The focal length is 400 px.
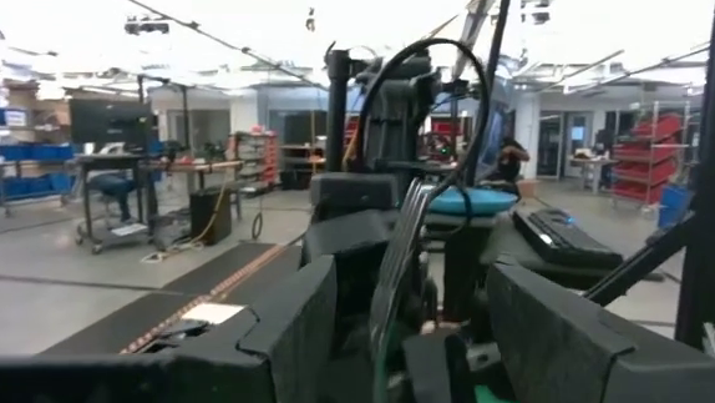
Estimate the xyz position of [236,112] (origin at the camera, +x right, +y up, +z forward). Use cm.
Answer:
(-166.4, 121.4, 561.0)

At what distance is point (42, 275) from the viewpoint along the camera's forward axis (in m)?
3.395

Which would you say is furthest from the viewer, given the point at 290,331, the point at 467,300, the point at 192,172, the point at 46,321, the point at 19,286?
the point at 192,172

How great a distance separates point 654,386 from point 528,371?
0.033 meters

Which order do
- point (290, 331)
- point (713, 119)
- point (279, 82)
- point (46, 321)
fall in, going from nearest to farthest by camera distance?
point (290, 331)
point (713, 119)
point (46, 321)
point (279, 82)

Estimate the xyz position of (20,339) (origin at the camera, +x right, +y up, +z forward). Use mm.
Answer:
(-1917, -788, 2357)

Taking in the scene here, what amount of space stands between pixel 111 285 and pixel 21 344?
87.3cm

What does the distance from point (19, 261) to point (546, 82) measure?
6.212 m

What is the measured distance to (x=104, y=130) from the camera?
13.119 ft

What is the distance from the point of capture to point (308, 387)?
7.7cm

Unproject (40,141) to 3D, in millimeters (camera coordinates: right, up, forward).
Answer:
(-3736, 704, 4874)

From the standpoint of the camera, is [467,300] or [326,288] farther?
[467,300]

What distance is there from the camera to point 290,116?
581.5 centimetres

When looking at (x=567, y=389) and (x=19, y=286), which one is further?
(x=19, y=286)

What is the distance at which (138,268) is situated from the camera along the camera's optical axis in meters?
3.517

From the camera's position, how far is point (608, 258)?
758mm

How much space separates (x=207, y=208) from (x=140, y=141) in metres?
0.948

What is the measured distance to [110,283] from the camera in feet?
10.495

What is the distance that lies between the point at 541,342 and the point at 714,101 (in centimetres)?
49.7

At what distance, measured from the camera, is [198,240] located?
4.244 m

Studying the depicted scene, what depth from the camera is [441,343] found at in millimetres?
189

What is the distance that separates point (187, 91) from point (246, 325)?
590.8 cm

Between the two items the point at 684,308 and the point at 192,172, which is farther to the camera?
the point at 192,172
